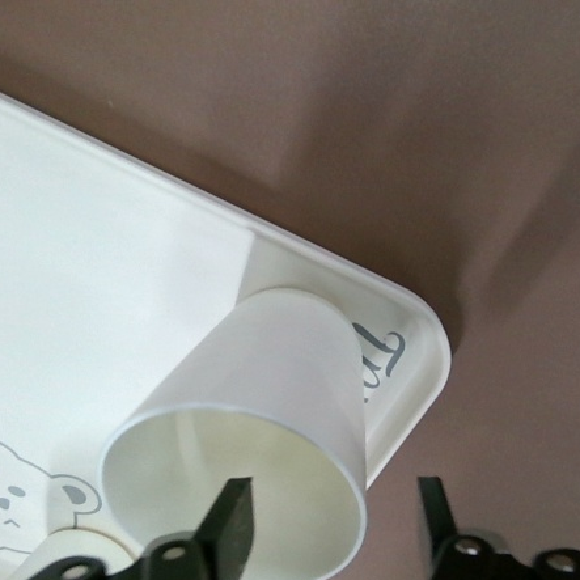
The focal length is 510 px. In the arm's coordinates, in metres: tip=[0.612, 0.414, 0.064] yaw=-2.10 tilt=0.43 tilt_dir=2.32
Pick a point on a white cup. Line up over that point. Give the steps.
White cup: pixel (263, 402)
Where the gripper would land: (333, 500)
Gap right in the picture ≈ -0.012 m
Gap up in the picture ≈ 0.054 m
Picture right, in the arm's axes = (cos(yaw), sin(yaw)) = (cos(-2.10), sin(-2.10)) = (-0.505, -0.863)
Picture up, in the arm's axes = (-sin(yaw), cos(yaw)) = (0.863, -0.505)
Move = gap right × picture right + gap up × picture up = -0.012 × (-0.505, -0.863) + 0.054 × (0.863, -0.505) = (0.053, -0.017) m
Goal = tip + move = (0.612, 0.414) + (0.053, -0.017) = (0.665, 0.397) m
Distance to move = √(0.053² + (-0.017)²) = 0.056 m
Already lined up (within 0.02 m)? 0.056 ≥ 0.02, so no
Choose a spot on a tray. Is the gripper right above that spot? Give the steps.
Tray: pixel (92, 265)
Where the gripper would land: (333, 500)
Gap right in the picture ≈ -0.106 m
Gap up in the picture ≈ 0.051 m
Picture right, in the arm's axes = (cos(yaw), sin(yaw)) = (cos(-2.10), sin(-2.10)) = (-0.505, -0.863)
Picture up, in the arm's axes = (-sin(yaw), cos(yaw)) = (0.863, -0.505)
Move = gap right × picture right + gap up × picture up = -0.106 × (-0.505, -0.863) + 0.051 × (0.863, -0.505) = (0.098, 0.066) m
Goal = tip + move = (0.612, 0.414) + (0.098, 0.066) = (0.710, 0.480) m
Distance to move = √(0.098² + 0.066²) = 0.118 m
Lined up (within 0.02 m)? 0.118 ≥ 0.02, so no
